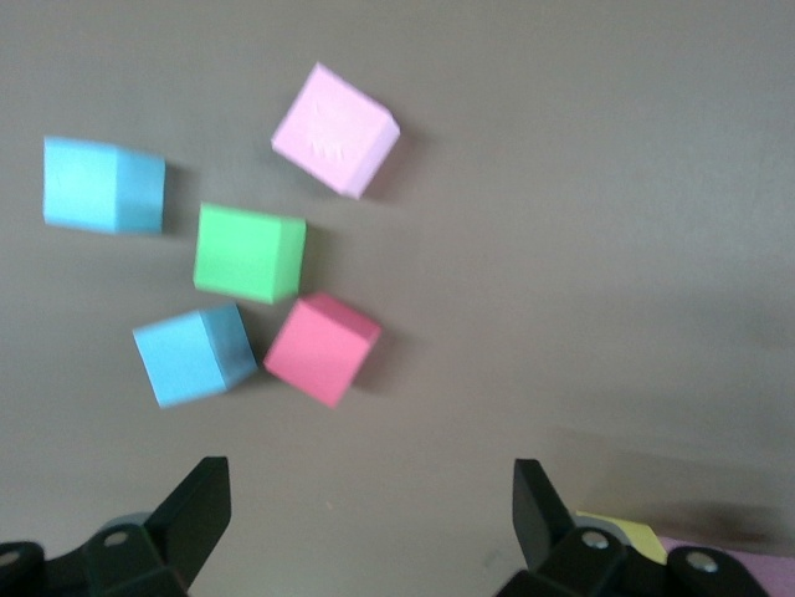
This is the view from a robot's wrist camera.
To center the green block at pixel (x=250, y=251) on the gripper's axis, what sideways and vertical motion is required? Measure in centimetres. 10.0cm to the left, 8.3cm up
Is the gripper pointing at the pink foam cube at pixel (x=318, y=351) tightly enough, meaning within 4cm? no
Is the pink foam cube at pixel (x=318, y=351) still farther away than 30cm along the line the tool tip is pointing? no
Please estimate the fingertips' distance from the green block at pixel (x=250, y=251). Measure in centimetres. 23.2cm
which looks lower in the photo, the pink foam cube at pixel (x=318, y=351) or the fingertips the fingertips
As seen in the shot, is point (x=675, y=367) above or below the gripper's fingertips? above
